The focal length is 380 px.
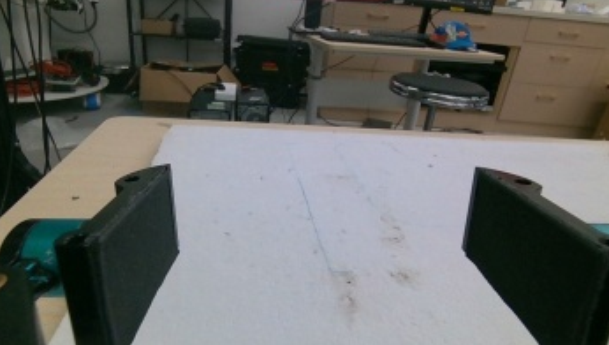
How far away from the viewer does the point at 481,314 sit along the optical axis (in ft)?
0.696

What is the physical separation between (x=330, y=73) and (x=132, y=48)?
1480 mm

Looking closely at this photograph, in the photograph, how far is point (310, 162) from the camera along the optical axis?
1.244 feet

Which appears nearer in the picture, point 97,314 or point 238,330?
point 97,314

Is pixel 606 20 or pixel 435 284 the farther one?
pixel 606 20

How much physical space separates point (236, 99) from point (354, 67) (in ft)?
3.694

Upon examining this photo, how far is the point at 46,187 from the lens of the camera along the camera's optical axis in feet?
1.041

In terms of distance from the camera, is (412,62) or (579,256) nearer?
(579,256)

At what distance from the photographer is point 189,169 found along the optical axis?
1.118 feet

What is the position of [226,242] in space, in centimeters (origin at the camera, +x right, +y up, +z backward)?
(-5.1, -4.5, -24.7)

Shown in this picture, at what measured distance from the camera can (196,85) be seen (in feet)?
7.757

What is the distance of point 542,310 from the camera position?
8.2 cm

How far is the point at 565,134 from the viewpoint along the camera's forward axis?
2.903 m

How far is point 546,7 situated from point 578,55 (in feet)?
1.274

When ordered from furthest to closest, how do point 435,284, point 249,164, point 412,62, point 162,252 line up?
point 412,62
point 249,164
point 435,284
point 162,252

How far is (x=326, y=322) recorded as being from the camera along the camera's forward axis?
0.194m

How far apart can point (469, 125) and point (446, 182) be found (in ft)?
8.966

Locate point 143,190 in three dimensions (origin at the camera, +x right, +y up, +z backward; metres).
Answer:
(-0.036, -0.004, -0.084)

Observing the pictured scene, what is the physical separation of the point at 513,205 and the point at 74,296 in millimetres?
93

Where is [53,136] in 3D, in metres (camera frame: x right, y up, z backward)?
(-1.339, 0.192, -1.953)

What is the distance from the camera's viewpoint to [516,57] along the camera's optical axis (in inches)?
104.82

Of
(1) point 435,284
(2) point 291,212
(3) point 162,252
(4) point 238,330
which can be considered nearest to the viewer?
(3) point 162,252
